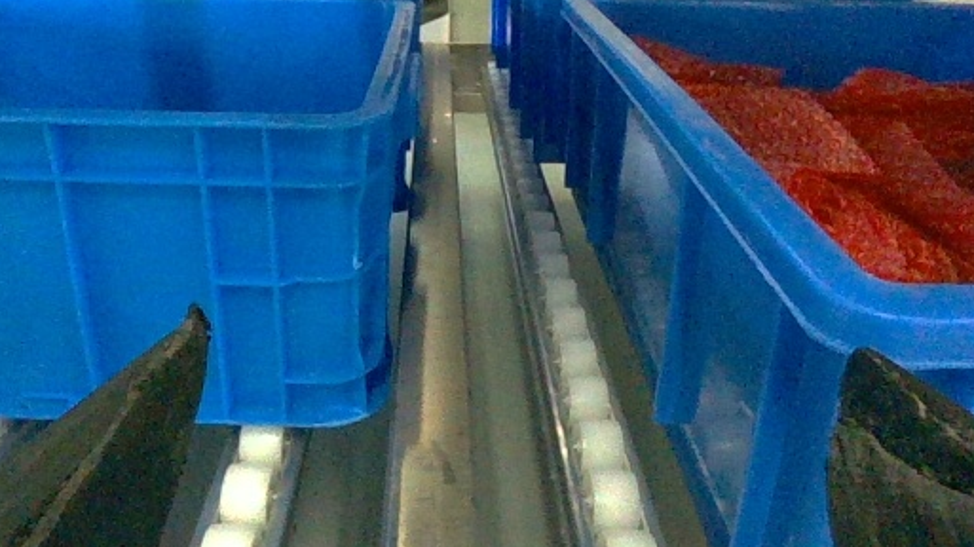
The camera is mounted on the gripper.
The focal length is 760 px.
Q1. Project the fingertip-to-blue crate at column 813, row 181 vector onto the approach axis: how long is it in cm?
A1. 29.7 cm

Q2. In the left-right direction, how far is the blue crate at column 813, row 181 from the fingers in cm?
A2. 20.6 cm to the right

